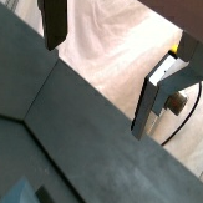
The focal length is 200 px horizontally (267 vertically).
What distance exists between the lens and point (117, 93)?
24.48 inches

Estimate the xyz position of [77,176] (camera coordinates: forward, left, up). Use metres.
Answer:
(0.382, 0.047, -0.112)

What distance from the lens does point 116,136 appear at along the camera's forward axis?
45.4 centimetres

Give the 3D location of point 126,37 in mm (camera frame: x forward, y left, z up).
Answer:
(656, -79, 154)

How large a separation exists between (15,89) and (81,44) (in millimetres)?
322

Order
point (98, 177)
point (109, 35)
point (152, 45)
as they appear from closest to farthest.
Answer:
point (98, 177)
point (152, 45)
point (109, 35)

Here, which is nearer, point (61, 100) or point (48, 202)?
point (48, 202)

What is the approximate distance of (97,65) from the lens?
669mm

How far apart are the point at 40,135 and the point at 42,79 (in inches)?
5.95

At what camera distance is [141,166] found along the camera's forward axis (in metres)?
0.412

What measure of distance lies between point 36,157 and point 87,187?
0.372 ft

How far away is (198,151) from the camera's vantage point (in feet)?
1.659

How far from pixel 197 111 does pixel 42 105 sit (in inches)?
15.60

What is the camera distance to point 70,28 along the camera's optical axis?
0.743 m

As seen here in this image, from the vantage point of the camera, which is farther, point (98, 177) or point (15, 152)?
point (98, 177)

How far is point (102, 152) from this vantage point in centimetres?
42.2

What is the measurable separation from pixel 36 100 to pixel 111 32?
12.60 inches

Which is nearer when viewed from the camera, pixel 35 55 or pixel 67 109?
pixel 67 109

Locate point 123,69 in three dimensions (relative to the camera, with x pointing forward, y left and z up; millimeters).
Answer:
(634, -69, 76)

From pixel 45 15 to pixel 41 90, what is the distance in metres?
0.420

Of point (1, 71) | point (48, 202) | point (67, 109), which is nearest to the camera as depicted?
point (48, 202)

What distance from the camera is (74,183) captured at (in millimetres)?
371

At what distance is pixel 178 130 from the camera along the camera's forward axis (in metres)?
0.529
